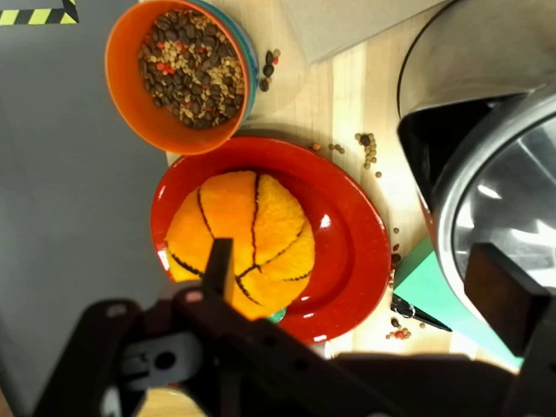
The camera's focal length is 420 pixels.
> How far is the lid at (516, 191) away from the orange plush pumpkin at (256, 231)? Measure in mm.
~227 mm
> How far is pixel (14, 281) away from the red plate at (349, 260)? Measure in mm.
~2398 mm
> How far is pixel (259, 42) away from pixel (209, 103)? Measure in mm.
~69 mm
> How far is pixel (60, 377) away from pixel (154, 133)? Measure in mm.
~310 mm
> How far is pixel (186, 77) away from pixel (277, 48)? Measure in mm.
~82 mm
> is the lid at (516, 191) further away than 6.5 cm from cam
Yes
